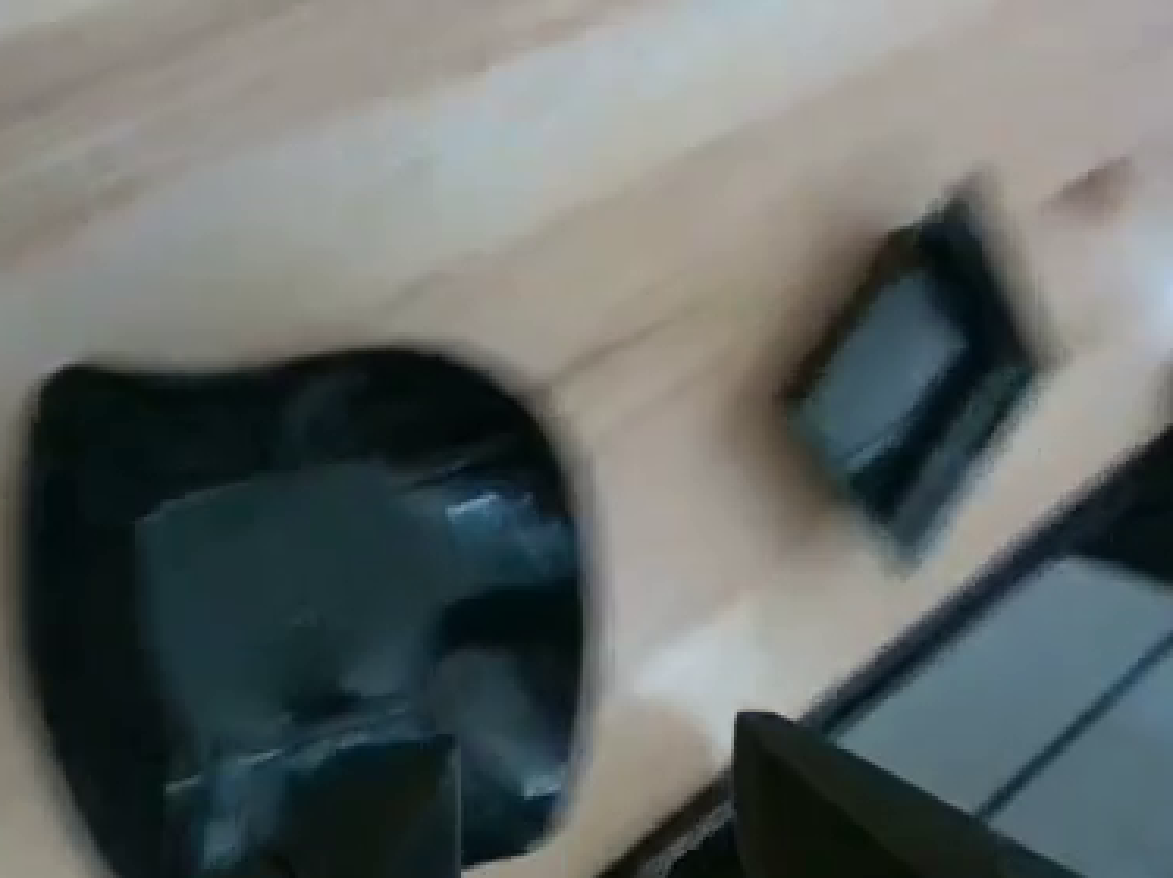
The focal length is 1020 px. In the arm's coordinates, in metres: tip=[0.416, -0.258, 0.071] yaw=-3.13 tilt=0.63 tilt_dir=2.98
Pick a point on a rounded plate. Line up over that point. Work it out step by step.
Rounded plate: pixel (318, 625)
Spot straight below the gripper: (398, 608)
Error right in the image ≈ -0.012 m
Error up in the image ≈ 0.000 m
Image right, in the arm's axes = (cos(yaw), sin(yaw)) = (cos(-3.13), sin(-3.13)) = (-1.000, -0.012)
Image up, in the arm's axes = (-sin(yaw), cos(yaw)) = (0.012, -1.000)
Move = error right × image right + error up × image up = -0.012 × (-1.000, -0.012) + 0.000 × (0.012, -1.000) = (0.012, 0.000) m
Goal = tip + move = (0.416, -0.258) + (0.012, 0.000) = (0.428, -0.258) m
Length of the move = √(0.012² + 0.000²) = 0.012 m
Lined up to begin with (within 0.02 m)? 0.012 < 0.02, so yes
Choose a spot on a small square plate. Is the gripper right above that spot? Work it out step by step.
Small square plate: pixel (911, 371)
Spot straight below the gripper: (398, 608)
Error right in the image ≈ 0.130 m
Error up in the image ≈ 0.010 m
Image right, in the arm's axes = (cos(yaw), sin(yaw)) = (cos(-3.13), sin(-3.13)) = (-1.000, -0.012)
Image up, in the arm's axes = (-sin(yaw), cos(yaw)) = (0.012, -1.000)
Move = error right × image right + error up × image up = 0.130 × (-1.000, -0.012) + 0.010 × (0.012, -1.000) = (-0.130, -0.012) m
Goal = tip + move = (0.416, -0.258) + (-0.130, -0.012) = (0.286, -0.270) m
Length of the move = √((-0.130)² + (-0.012)²) = 0.131 m
Lined up (within 0.02 m)? 0.131 ≥ 0.02, so no
